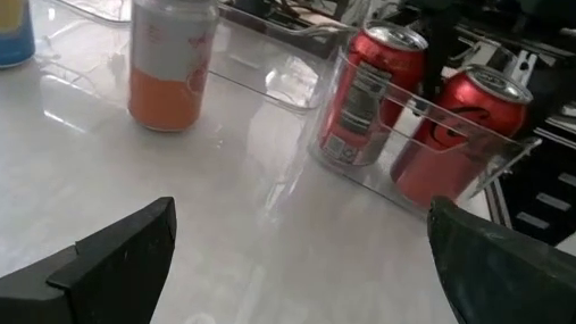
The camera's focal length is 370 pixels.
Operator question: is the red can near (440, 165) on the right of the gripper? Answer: yep
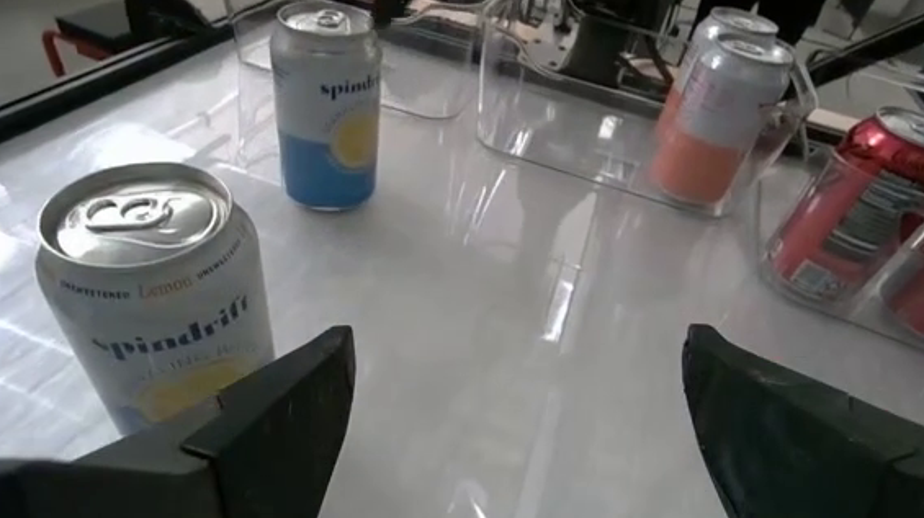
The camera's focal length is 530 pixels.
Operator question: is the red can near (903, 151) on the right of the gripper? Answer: yep
